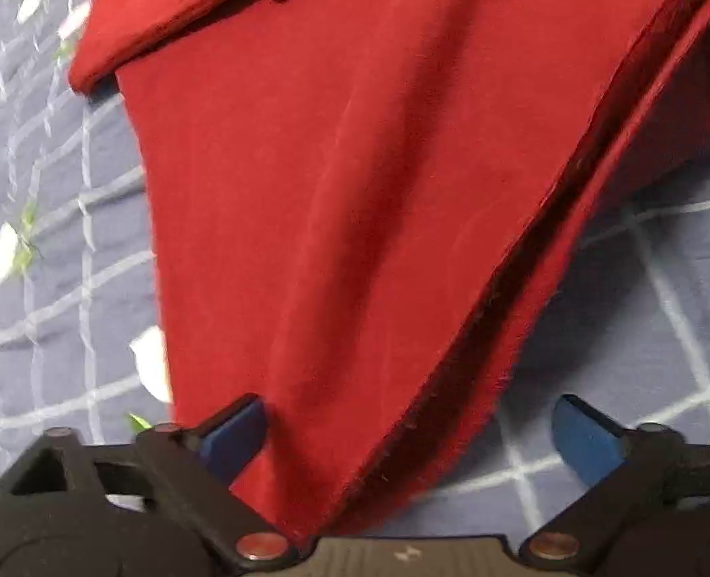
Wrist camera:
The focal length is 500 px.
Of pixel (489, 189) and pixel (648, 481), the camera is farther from pixel (489, 189).
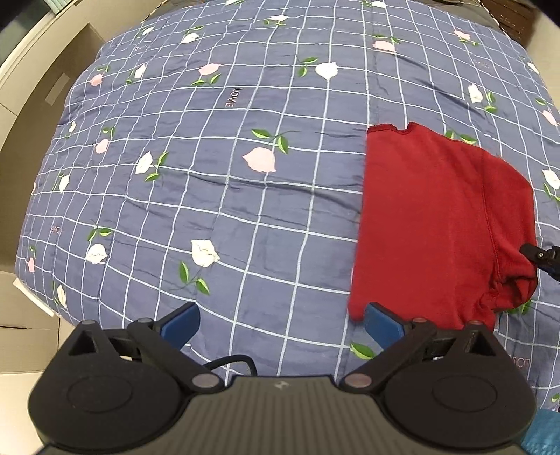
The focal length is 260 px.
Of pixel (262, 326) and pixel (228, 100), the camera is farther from pixel (228, 100).
